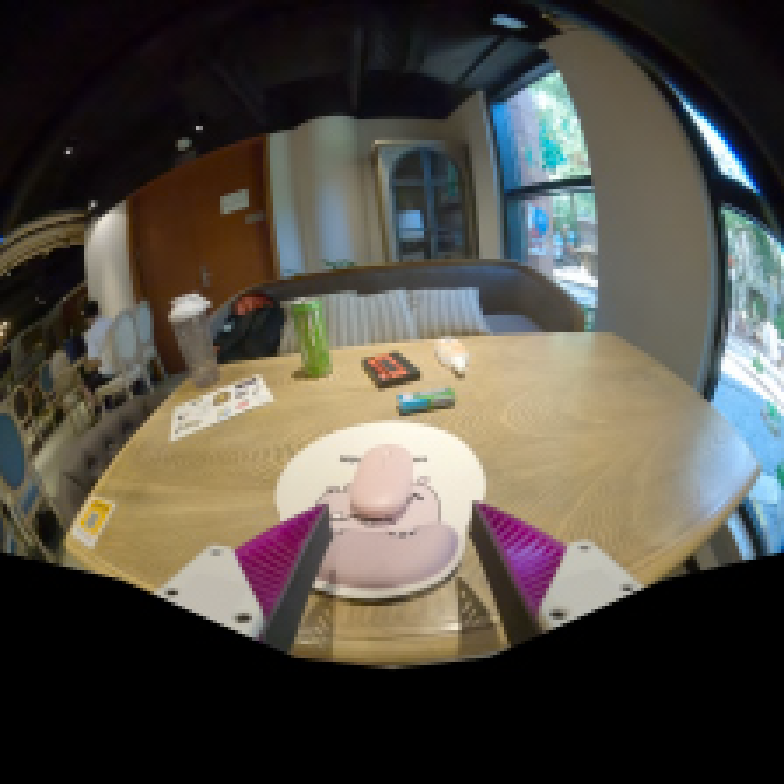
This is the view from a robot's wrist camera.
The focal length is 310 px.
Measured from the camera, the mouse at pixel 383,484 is 11.7 inches away.
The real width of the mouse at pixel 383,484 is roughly 2.2 inches.
